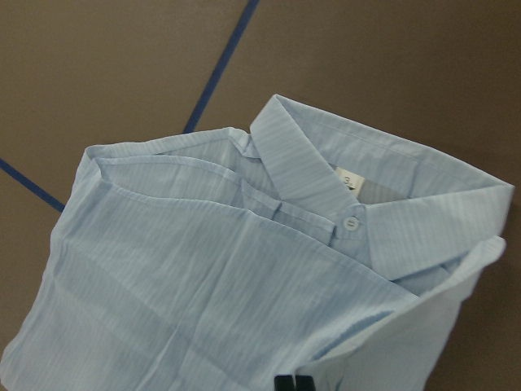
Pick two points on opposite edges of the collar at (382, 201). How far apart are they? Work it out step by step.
Real span ≈ 19.5 cm
Edges: (253, 144), (477, 243)
Span in the image = √((477 − 253)² + (243 − 144)²) = 245 px
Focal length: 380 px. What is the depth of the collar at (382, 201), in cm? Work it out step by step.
Depth = focal length × real span ÷ span in the image = 380 × 19.5 ÷ 245 = 30.2 cm
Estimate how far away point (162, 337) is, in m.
0.352
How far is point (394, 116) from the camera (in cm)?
31.2
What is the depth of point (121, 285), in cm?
37.1
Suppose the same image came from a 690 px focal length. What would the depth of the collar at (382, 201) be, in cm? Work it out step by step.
Depth = focal length × real span ÷ span in the image = 690 × 19.5 ÷ 245 = 54.9 cm
